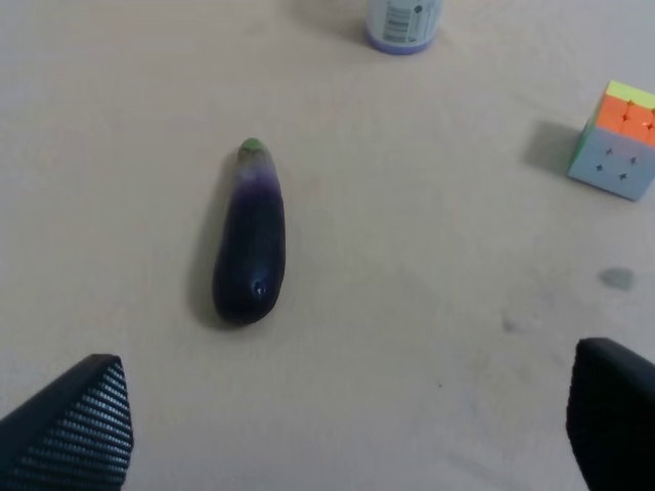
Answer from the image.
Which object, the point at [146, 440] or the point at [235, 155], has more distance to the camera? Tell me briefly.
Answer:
The point at [235, 155] is deeper.
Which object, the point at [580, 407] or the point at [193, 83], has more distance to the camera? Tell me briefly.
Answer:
The point at [193, 83] is deeper.
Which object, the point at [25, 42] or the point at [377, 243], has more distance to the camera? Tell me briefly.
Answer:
The point at [25, 42] is deeper.
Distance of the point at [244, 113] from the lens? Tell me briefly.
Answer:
Depth: 51.0 cm.
